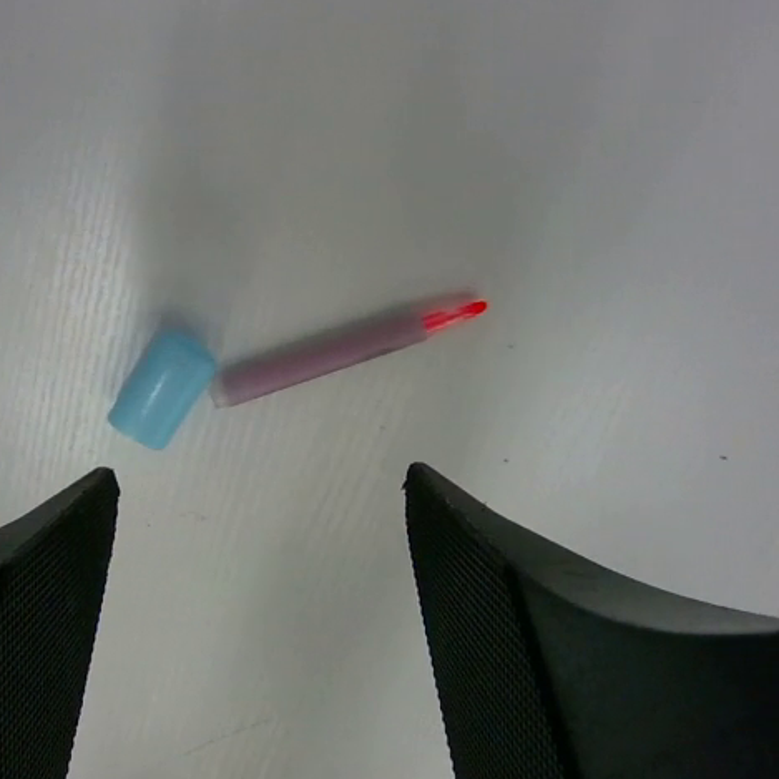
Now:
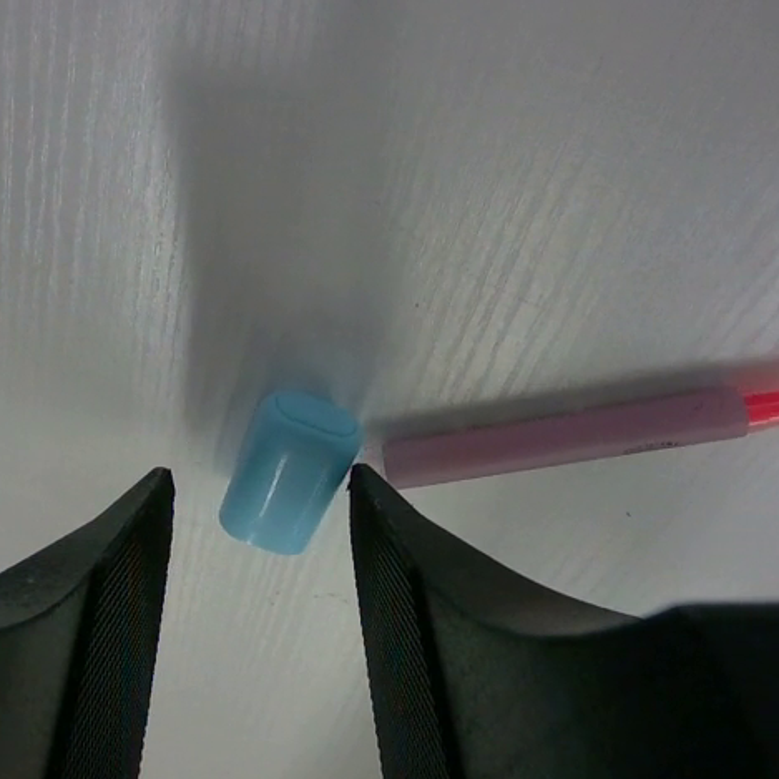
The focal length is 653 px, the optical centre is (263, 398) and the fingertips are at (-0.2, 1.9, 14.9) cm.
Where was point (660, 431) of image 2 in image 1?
[379, 341]
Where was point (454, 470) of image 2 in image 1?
[264, 385]
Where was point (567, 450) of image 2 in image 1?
[335, 358]
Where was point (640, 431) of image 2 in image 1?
[369, 342]
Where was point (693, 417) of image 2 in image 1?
[396, 329]
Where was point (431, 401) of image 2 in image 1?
[255, 334]
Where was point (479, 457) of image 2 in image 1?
[284, 369]
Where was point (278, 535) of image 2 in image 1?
[153, 428]
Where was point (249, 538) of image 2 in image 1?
[132, 436]
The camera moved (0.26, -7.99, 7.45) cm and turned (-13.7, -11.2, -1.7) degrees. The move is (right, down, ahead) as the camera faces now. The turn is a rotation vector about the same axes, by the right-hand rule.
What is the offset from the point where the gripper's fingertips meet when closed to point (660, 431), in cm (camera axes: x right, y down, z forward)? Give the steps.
In image 1: (379, 341)
Lens distortion: small
With the camera's turn undone = (379, 341) rotated by (13.7, 11.2, 1.7) degrees = (532, 174)
Disparity in y = 174 - 431 = -257 px
Pixels from centre = 174 - 398 = -224 px
Depth = (focal length * move down - pixels from centre * move ahead) / disparity = (653 * (-7.99) - (-224) * 7.45) / (-257) = (-5217.47 - (-1668.8)) / (-257) = -3548.67 / (-257) = 13.8 cm
Right of the camera = (x - centre x) * depth / focal length = (660 - 263) * 13.8 / 653 = 8.4 cm
Down from the camera = (y - centre y) * depth / focal length = (431 - 398) * 13.8 / 653 = 0.7 cm
Offset = (right, down, depth) - fingertips = (8.4, 0.7, 13.8) - (-0.2, 1.9, 14.9) = (8.6, -1.2, -1.1) cm
If I closed now, would that point be between the fingertips? no
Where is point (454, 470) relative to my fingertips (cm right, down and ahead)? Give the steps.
In image 1: (264, 385)
Lens distortion: small
With the camera's turn undone = (264, 385) rotated by (13.7, 11.2, 1.7) degrees = (399, 225)
Disparity in y = 225 - 470 = -245 px
Pixels from centre = 225 - 398 = -173 px
Depth = (focal length * move down - pixels from centre * move ahead) / disparity = (653 * (-7.99) - (-173) * 7.45) / (-245) = (-5217.47 - (-1288.85)) / (-245) = -3928.62 / (-245) = 16.0 cm
Right of the camera = (x - centre x) * depth / focal length = (454 - 263) * 16.0 / 653 = 4.7 cm
Down from the camera = (y - centre y) * depth / focal length = (470 - 398) * 16.0 / 653 = 1.8 cm
Offset = (right, down, depth) - fingertips = (4.7, 1.8, 16.0) - (-0.2, 1.9, 14.9) = (4.9, -0.1, 1.1) cm
If I closed now, would that point be between the fingertips? maybe
